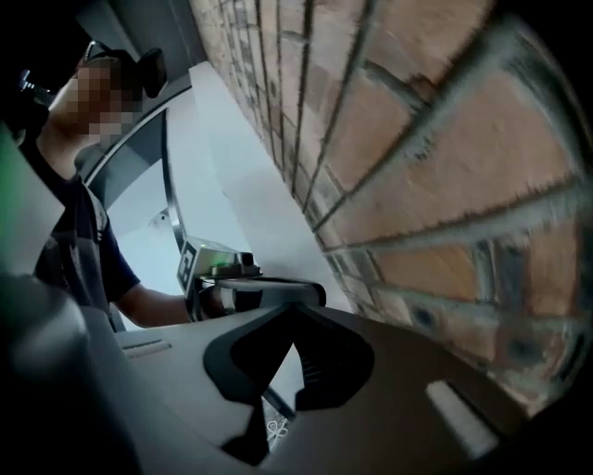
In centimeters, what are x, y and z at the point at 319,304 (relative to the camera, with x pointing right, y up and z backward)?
(2.0, -5.9, -10.9)

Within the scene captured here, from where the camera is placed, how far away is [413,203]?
8.0 centimetres

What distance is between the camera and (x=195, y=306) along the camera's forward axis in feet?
0.40

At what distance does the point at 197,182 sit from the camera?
619mm

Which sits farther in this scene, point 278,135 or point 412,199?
point 278,135

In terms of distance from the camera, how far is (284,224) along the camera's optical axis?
1.334ft

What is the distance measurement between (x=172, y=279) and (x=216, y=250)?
3306mm

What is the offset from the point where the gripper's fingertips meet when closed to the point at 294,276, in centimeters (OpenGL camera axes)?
(0.4, -6.4, -27.9)

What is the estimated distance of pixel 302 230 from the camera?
0.41 m

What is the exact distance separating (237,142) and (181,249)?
533mm

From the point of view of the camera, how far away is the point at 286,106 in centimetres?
16.3

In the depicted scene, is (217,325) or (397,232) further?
(397,232)

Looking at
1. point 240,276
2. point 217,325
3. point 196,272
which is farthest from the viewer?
point 240,276

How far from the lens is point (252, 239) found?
395 millimetres

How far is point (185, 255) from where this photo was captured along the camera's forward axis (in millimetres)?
153

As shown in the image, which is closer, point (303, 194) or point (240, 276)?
point (240, 276)

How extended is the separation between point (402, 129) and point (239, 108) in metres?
0.70

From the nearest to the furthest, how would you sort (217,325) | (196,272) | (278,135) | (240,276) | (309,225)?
(217,325)
(196,272)
(240,276)
(278,135)
(309,225)

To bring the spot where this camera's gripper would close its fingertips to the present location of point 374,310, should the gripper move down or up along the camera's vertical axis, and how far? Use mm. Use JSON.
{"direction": "down", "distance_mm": 87}

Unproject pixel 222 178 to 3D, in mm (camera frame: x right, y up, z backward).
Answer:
(-242, 188, -422)

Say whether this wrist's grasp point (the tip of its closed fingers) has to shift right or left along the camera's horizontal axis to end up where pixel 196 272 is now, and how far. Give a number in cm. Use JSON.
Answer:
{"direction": "left", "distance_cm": 10.2}

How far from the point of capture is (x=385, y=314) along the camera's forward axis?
18.5 cm

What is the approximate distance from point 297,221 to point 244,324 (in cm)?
35.6

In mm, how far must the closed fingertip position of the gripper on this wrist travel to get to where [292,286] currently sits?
12

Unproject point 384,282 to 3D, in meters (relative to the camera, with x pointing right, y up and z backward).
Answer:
(0.116, -0.062, -0.158)

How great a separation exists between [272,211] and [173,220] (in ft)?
1.84

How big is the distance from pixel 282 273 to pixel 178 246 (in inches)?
21.49
